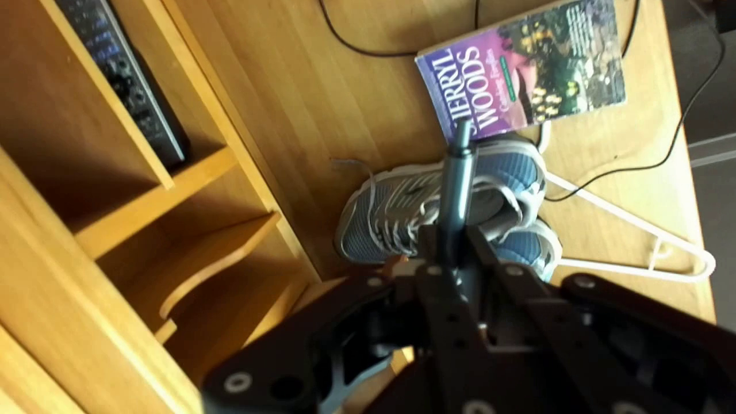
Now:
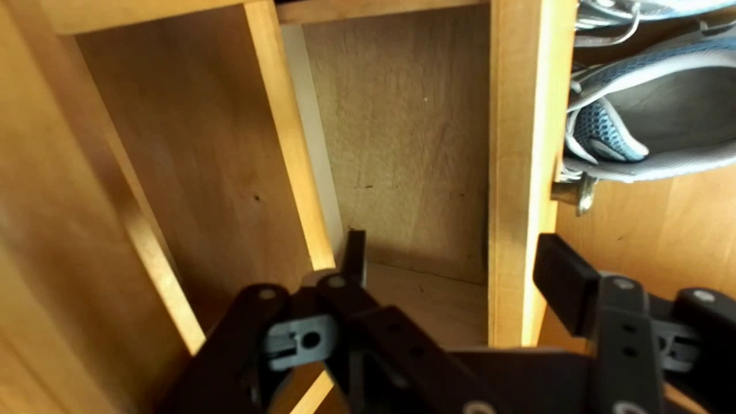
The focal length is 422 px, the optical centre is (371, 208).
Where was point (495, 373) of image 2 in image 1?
on the gripper
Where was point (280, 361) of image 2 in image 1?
on the gripper
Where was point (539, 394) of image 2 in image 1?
on the gripper
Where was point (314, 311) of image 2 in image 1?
on the gripper
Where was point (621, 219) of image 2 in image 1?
hidden
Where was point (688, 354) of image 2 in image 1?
on the gripper
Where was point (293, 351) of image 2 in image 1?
on the gripper
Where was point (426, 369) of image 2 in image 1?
on the gripper
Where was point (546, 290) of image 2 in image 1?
on the gripper
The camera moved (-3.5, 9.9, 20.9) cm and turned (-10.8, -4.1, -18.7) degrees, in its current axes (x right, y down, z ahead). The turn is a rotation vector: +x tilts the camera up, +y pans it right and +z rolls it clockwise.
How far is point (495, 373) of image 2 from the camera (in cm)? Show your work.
Same point in image 1: it moves with the camera, so can't triangulate
Depth ≈ 8.9 cm
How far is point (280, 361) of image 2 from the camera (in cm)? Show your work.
Same point in image 1: it moves with the camera, so can't triangulate
Depth ≈ 11.4 cm
